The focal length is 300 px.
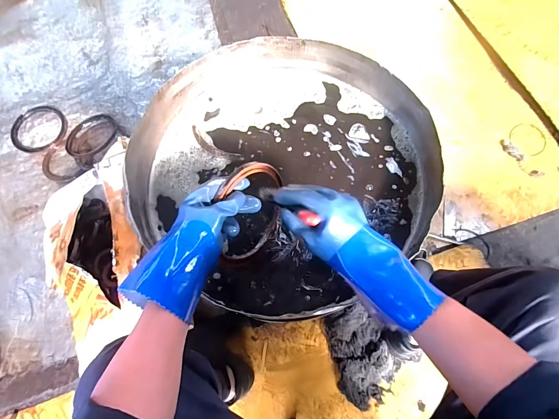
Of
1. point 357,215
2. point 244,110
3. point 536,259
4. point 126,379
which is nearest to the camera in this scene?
point 126,379

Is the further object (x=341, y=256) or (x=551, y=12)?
(x=551, y=12)

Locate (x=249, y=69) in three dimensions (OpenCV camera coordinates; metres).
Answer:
(-0.066, -0.303, 0.644)

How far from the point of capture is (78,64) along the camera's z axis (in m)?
1.034

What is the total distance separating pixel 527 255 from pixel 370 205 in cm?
60.6

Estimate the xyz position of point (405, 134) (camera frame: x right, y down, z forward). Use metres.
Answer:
(0.270, -0.161, 0.639)

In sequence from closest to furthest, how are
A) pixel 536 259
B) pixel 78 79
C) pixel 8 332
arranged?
1. pixel 8 332
2. pixel 536 259
3. pixel 78 79

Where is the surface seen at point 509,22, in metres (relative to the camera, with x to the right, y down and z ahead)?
(0.843, -0.685, 1.087)

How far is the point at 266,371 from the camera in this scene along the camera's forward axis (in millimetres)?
762

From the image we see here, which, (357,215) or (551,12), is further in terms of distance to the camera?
(551,12)

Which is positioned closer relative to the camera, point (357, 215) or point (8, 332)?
point (357, 215)

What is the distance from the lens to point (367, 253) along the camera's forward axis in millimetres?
362

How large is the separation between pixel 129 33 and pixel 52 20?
0.951 feet

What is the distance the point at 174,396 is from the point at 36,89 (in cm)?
113.9

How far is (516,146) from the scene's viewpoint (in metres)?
0.949

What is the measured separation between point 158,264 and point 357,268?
0.759ft

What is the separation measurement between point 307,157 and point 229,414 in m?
0.461

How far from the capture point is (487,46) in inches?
42.37

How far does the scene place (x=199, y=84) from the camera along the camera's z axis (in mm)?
636

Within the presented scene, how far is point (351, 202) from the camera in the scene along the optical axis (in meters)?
0.383

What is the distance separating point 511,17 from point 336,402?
1.429 meters

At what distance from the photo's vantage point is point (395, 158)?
24.53 inches

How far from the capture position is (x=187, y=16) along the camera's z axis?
109.5cm
